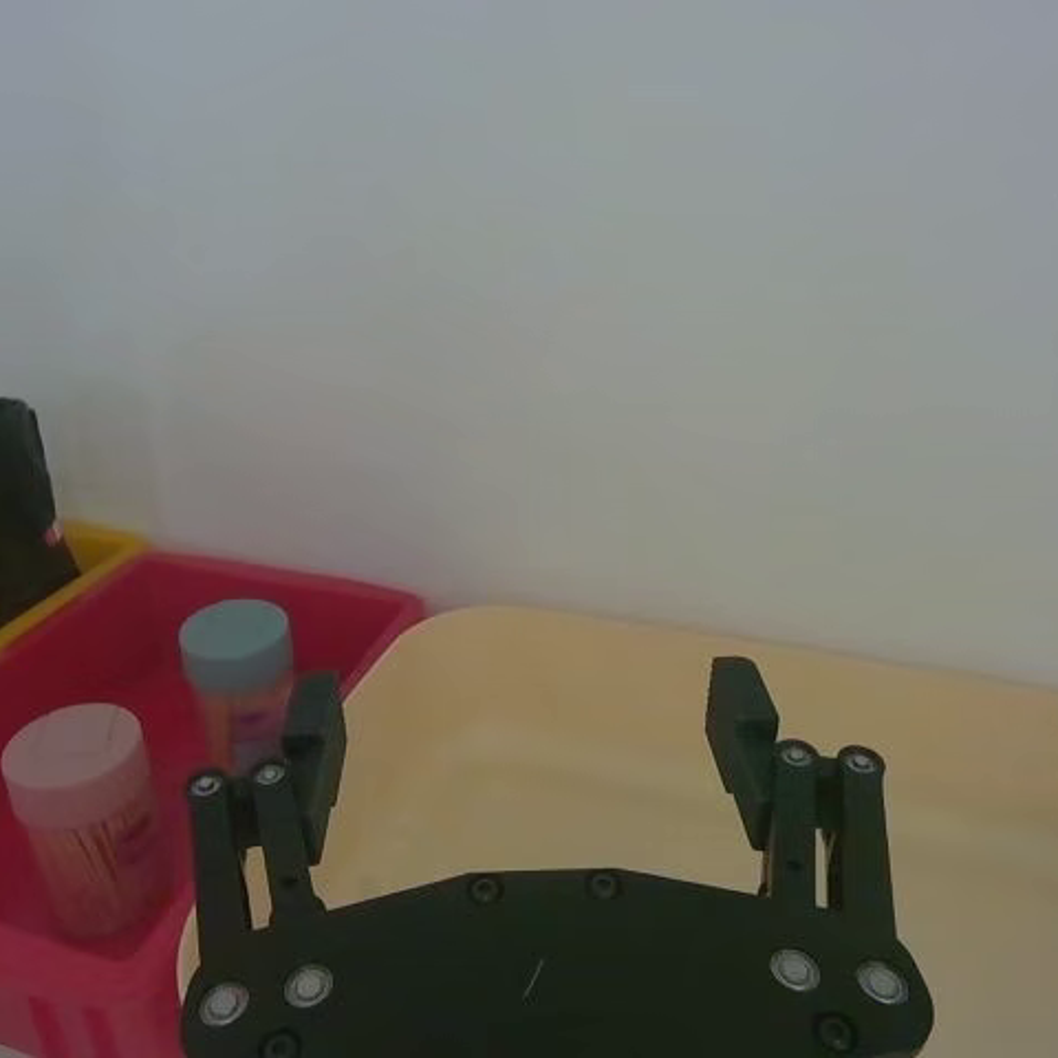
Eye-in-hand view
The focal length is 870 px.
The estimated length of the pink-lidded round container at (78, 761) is 0.090 m.
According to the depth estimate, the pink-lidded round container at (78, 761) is 0.315 m from the camera.
